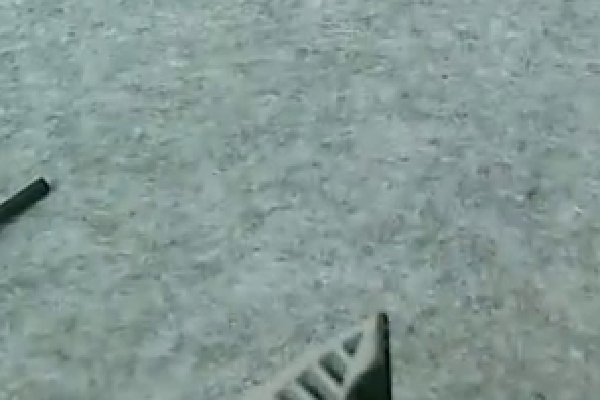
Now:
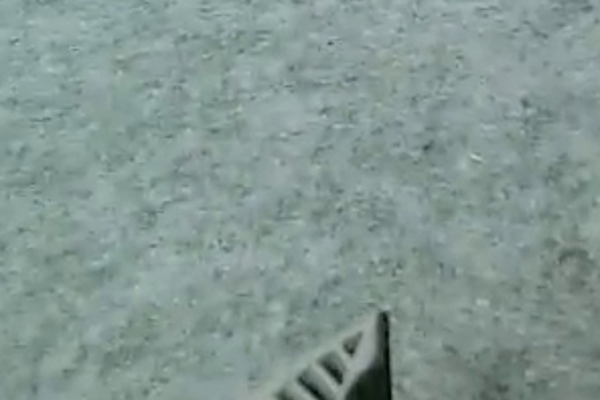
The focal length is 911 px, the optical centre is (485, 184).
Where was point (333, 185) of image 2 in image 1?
[436, 216]
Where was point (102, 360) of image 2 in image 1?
[198, 353]
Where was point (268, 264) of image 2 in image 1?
[367, 284]
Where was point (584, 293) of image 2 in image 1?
out of view
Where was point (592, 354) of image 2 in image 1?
out of view
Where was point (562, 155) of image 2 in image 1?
out of view
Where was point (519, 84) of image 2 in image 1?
out of view
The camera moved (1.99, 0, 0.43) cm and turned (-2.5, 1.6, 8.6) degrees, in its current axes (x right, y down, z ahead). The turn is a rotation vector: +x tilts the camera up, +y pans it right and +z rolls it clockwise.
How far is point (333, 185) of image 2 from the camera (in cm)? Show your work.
Match in image 1: (436, 216)
Lens distortion: small
Without the rotation = (436, 216) rotated by (2.5, -1.6, -8.6) degrees = (413, 185)
Disparity in x = 413 - 333 = 80 px
Pixels from centre = 413 - 485 = -72 px
Depth = (focal length · move right - pixels from centre · move ahead) / disparity = (911 · 1.99 - (-72) · 0.43) / 80 = (1812.89 - (-30.96)) / 80 = 1843.85 / 80 = 23.0 cm
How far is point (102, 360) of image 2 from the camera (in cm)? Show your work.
Match in image 1: (198, 353)
Lens distortion: small
Without the rotation = (198, 353) rotated by (2.5, -1.6, -8.6) degrees = (198, 356)
Disparity in x = 198 - 102 = 96 px
Pixels from centre = 198 - 485 = -287 px
Depth = (focal length · move right - pixels from centre · move ahead) / disparity = (911 · 1.99 - (-287) · 0.43) / 96 = (1812.89 - (-123.41)) / 96 = 1936.3 / 96 = 20.2 cm
